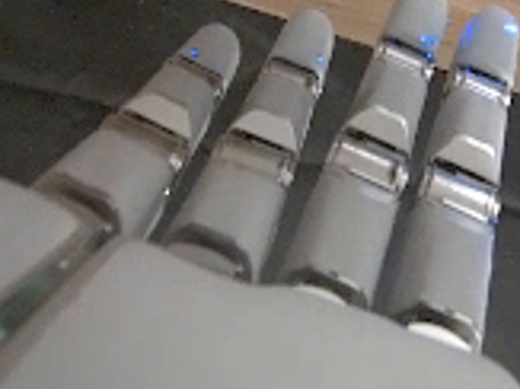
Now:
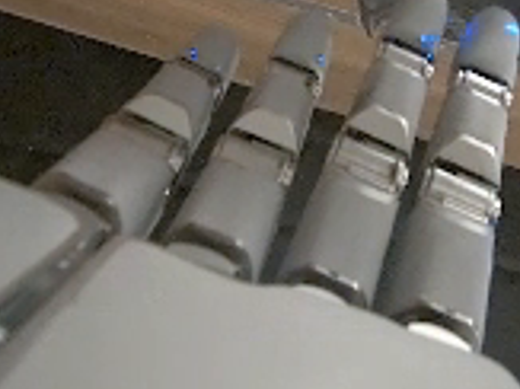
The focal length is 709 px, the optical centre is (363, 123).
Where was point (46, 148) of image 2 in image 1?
out of view
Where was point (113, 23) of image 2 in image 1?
out of view
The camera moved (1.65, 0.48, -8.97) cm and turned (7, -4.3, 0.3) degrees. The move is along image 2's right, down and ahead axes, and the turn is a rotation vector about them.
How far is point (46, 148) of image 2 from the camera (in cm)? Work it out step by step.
Match in image 1: out of view, so can't triangulate
Estimated depth ~ 62.7 cm
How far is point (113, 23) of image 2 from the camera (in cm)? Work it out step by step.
Match in image 1: out of view, so can't triangulate
Estimated depth ~ 53.6 cm
